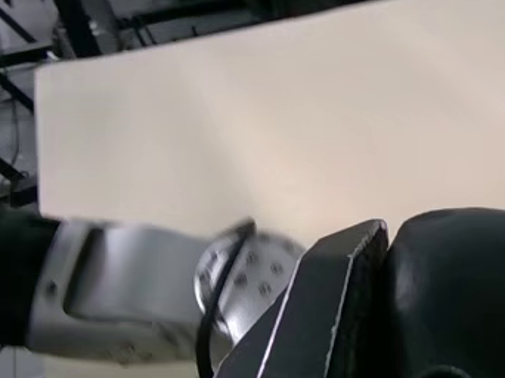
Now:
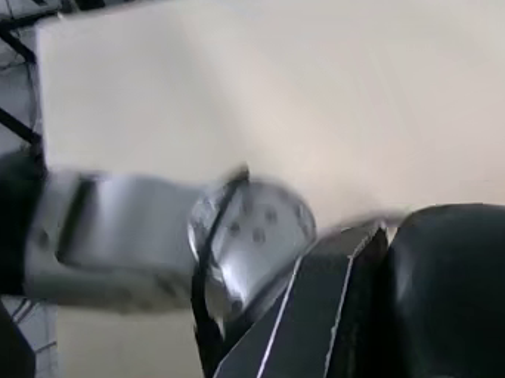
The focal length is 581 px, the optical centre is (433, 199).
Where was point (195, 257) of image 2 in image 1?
[201, 310]
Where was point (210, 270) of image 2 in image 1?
[216, 324]
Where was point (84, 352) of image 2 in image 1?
out of view
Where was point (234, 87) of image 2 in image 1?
[232, 136]
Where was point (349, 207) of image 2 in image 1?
hidden
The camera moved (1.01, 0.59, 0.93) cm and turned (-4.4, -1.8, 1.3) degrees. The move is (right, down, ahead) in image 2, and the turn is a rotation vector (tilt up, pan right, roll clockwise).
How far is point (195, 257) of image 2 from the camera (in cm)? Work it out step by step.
Match in image 1: (201, 310)
Lens distortion: small
With the camera's turn undone = (201, 310) rotated by (4.4, 1.8, -1.3) degrees = (227, 268)
Parallax in x = 227 - 195 = 32 px
Pixels from centre = 227 - 433 = -206 px
Depth = (focal length · move right - pixels from centre · move ahead) / parallax = (581 · 1.01 - (-206) · 0.93) / 32 = (586.81 - (-191.58)) / 32 = 778.39 / 32 = 24.3 cm
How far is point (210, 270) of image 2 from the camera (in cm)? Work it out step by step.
Match in image 1: (216, 324)
Lens distortion: small
With the camera's turn undone = (216, 324) rotated by (4.4, 1.8, -1.3) degrees = (242, 281)
Parallax in x = 242 - 210 = 32 px
Pixels from centre = 242 - 433 = -191 px
Depth = (focal length · move right - pixels from centre · move ahead) / parallax = (581 · 1.01 - (-191) · 0.93) / 32 = (586.81 - (-177.63)) / 32 = 764.44 / 32 = 23.9 cm
